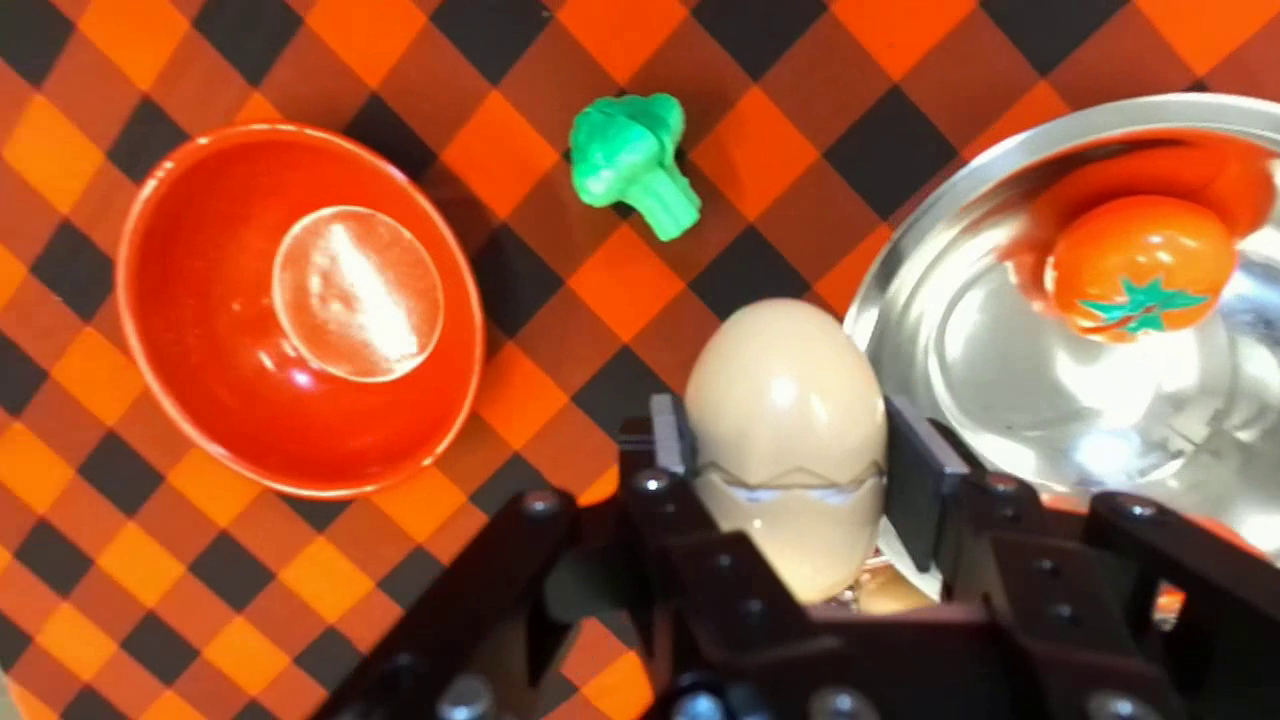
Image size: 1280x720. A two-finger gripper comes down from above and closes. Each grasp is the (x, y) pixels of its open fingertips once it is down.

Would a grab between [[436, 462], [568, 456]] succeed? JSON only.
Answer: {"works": false, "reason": "finger_hits_object"}

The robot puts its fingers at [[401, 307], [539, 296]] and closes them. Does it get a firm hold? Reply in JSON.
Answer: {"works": true}

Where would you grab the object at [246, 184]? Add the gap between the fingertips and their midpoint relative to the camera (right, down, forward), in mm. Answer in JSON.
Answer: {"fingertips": [[397, 316], [536, 320]], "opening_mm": 65, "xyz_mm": [-78, -20, 330]}

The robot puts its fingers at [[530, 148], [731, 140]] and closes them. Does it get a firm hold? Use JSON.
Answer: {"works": true}

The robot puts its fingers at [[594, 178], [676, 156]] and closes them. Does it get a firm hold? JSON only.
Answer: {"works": false, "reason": "too_narrow"}

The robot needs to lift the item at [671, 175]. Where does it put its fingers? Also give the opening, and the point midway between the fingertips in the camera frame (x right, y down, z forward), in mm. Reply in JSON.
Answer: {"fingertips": [[559, 186], [713, 153]], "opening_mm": 65, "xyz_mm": [-2, -79, 302]}

